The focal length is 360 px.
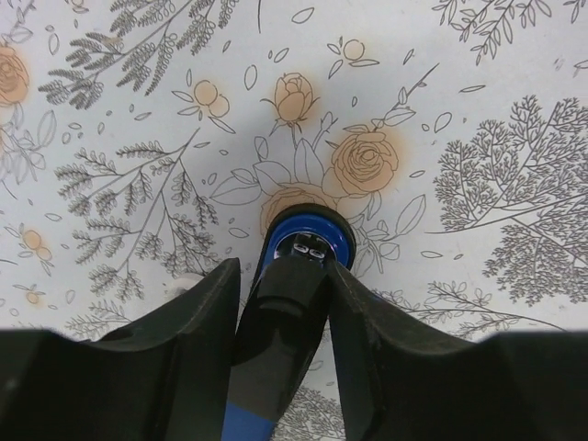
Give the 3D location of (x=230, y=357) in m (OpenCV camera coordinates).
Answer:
(-0.018, 0.043, 0.115)

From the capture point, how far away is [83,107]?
169 mm

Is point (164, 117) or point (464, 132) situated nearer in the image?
point (464, 132)

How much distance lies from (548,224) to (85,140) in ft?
0.69

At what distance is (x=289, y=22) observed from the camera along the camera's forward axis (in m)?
0.14

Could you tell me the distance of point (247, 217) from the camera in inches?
6.74

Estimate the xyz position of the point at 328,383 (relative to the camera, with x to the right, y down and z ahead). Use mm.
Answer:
(23, 88, 197)

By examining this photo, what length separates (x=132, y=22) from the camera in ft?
0.49

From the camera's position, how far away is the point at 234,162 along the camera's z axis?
163 millimetres

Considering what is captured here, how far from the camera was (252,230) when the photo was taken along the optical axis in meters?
0.17

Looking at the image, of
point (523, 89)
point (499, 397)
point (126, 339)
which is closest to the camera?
point (499, 397)

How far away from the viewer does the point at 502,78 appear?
0.425 ft

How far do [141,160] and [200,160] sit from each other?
31mm

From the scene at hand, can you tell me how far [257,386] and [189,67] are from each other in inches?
5.11

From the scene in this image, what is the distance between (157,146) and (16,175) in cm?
8.9

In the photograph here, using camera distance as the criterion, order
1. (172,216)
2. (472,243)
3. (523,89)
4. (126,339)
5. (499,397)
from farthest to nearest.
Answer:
(172,216)
(472,243)
(523,89)
(126,339)
(499,397)

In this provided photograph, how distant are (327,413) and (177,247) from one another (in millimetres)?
126

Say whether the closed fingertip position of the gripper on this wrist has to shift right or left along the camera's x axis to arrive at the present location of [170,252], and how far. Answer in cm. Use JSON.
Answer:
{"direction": "left", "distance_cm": 5.9}

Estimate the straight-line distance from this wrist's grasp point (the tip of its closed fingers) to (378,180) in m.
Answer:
0.05

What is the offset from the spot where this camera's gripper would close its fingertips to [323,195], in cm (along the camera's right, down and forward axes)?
(1.8, -3.1, 1.0)

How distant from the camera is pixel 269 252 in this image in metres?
0.16

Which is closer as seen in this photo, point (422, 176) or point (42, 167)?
point (422, 176)

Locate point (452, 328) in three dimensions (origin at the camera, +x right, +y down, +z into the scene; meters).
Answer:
(0.078, 0.049, 0.169)

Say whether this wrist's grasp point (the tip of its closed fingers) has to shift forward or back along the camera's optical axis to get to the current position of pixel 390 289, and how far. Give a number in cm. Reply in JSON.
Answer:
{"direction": "forward", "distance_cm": 2.0}

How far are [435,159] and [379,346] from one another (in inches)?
4.03

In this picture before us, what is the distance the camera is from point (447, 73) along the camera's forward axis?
133mm

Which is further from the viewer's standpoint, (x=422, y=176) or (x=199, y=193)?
(x=199, y=193)
